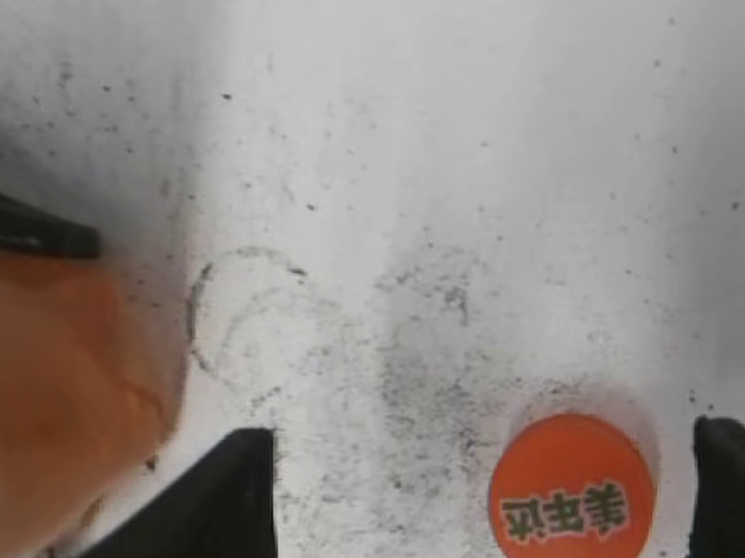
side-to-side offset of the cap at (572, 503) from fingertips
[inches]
Right 0.6in.
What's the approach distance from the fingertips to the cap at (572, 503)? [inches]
0.5in.
